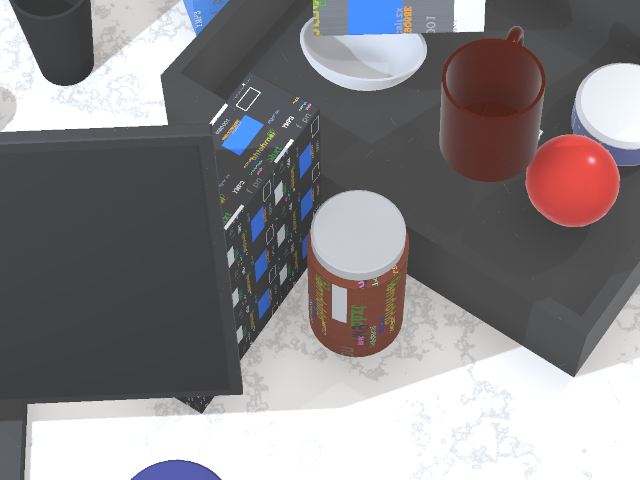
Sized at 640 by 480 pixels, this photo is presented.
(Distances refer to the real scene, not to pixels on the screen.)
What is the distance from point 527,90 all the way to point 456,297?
172 millimetres

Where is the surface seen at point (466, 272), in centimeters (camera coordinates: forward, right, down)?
(126.0, 11.2, 2.5)

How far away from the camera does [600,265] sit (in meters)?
1.33

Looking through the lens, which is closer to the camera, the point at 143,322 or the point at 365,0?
the point at 143,322

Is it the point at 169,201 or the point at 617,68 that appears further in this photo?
the point at 617,68

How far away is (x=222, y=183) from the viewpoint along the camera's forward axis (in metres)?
1.13

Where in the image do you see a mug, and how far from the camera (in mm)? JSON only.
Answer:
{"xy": [491, 92], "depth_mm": 1328}

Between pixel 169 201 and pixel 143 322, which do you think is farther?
pixel 143 322

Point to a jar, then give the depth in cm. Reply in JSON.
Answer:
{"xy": [357, 273], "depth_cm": 117.0}

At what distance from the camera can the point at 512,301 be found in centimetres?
125.0

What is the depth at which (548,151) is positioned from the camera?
4.270 feet

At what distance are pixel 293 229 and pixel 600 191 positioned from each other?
0.24 m

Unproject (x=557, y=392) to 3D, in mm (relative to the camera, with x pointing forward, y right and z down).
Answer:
(1277, 183, 118)

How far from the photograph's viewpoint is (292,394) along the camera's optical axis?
1278mm

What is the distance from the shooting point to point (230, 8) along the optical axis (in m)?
1.36

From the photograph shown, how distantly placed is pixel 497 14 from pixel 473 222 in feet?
0.69

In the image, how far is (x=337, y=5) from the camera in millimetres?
1332

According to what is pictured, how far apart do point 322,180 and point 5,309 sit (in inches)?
13.00

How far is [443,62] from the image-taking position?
4.671ft
